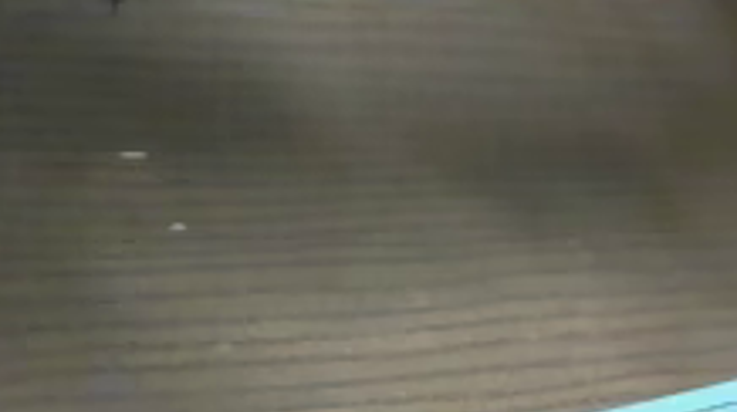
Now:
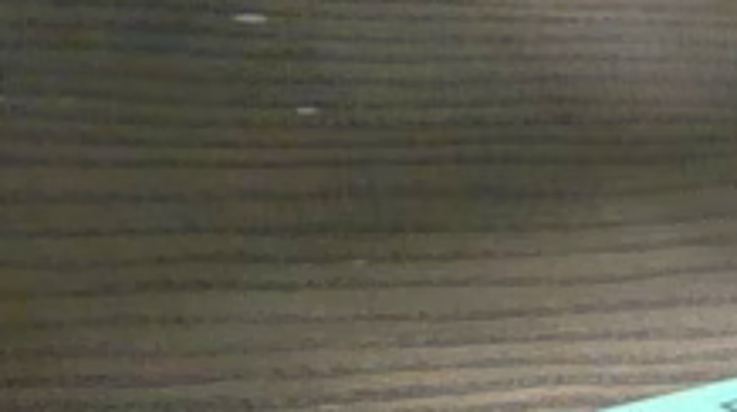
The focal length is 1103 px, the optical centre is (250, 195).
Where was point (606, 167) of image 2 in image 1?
[419, 264]
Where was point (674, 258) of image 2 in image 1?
[474, 335]
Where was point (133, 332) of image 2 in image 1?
[44, 409]
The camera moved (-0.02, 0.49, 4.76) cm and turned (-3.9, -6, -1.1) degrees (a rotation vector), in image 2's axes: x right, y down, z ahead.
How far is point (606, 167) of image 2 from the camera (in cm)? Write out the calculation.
Same point in image 1: (419, 264)
Lens distortion: small
Without the rotation = (419, 264) rotated by (3.9, 6, 1.1) degrees = (538, 194)
Parallax in x = 538 - 606 = -68 px
Pixels from centre = 538 - 250 = 288 px
Depth = (focal length · move right - pixels from centre · move ahead) / parallax = (1103 · (-0.02) - 288 · 4.76) / (-68) = (-22.06 - 1370.88) / (-68) = -1392.94 / (-68) = 20.5 cm
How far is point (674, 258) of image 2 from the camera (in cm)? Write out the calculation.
Same point in image 1: (474, 335)
Lens distortion: small
Without the rotation = (474, 335) rotated by (3.9, 6, 1.1) degrees = (593, 267)
Parallax in x = 593 - 674 = -81 px
Pixels from centre = 593 - 250 = 343 px
Depth = (focal length · move right - pixels from centre · move ahead) / parallax = (1103 · (-0.02) - 343 · 4.76) / (-81) = (-22.06 - 1632.68) / (-81) = -1654.74 / (-81) = 20.4 cm
